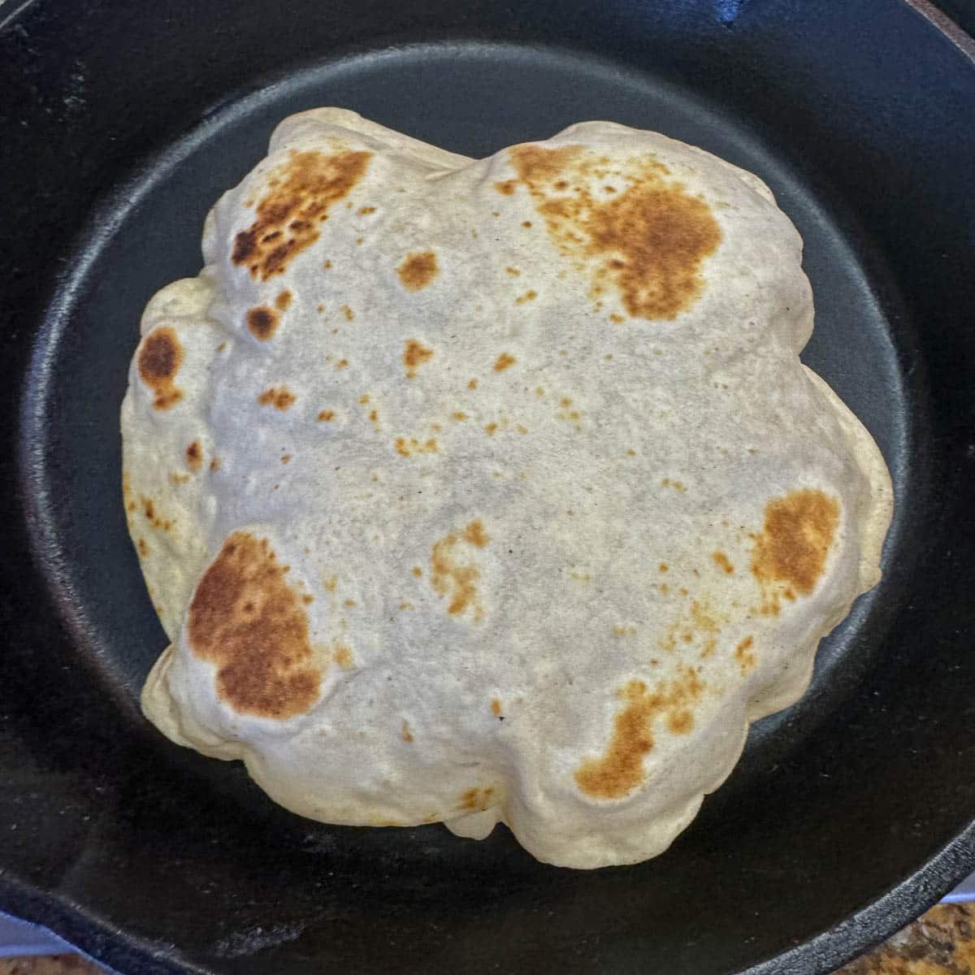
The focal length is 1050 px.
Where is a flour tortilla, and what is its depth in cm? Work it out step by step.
Position in the image: (491, 483)
Edge pixels: (133, 366), (847, 600)
Apparent size = √((847 − 133)² + (600 − 366)²) = 751 px
Physical size ≈ 18.5 cm
Distance = focal length × physical size ÷ apparent size = 1050 × 18.5 ÷ 751 = 25.9 cm
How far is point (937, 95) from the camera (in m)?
0.295
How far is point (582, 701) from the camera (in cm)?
24.9
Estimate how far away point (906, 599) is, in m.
0.302
